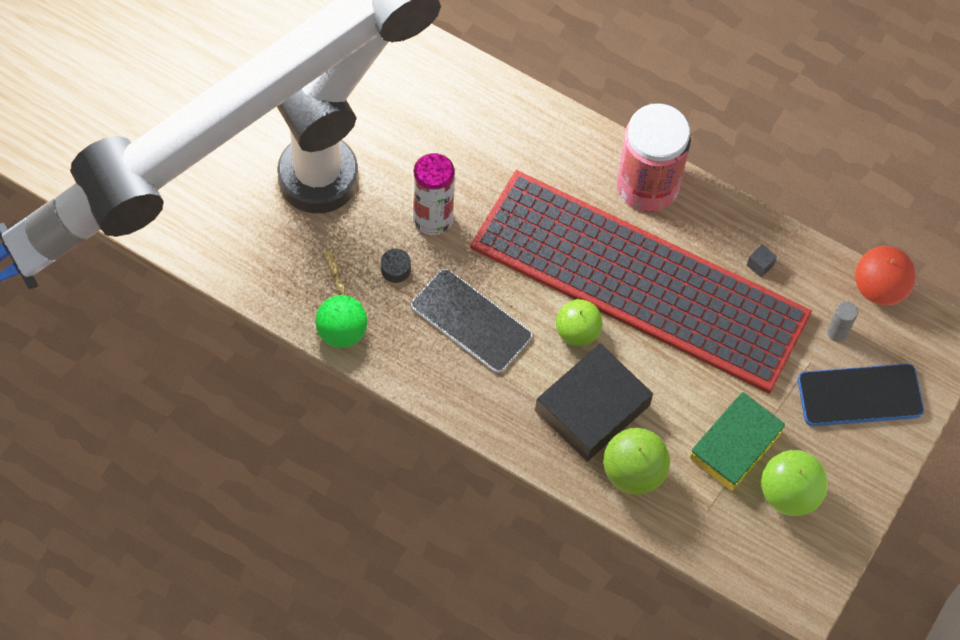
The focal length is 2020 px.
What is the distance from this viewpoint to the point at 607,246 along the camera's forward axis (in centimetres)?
264.8

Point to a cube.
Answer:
[761,260]

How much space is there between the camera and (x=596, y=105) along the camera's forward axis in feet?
12.58

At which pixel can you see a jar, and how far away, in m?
(653, 158), 2.562 m

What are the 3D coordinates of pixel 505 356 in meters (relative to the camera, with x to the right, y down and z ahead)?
(0.033, 0.047, 2.582)

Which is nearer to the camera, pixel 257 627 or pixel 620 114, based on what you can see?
pixel 257 627

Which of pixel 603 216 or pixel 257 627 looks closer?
pixel 603 216

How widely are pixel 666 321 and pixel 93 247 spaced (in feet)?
4.71

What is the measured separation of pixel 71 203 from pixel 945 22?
6.988 ft

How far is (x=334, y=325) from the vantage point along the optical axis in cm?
253.8

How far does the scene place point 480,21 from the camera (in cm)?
390.9

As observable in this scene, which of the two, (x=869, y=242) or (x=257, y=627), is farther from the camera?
(x=869, y=242)

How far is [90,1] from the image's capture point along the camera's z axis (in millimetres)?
2806

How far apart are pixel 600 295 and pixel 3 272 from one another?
752mm

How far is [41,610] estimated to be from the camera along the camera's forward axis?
3.38m

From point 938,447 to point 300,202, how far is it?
143.0 cm

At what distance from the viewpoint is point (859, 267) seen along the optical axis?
2607 millimetres

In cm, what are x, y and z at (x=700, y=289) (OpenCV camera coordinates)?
(28.6, -4.0, 262.5)

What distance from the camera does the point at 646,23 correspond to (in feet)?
12.85
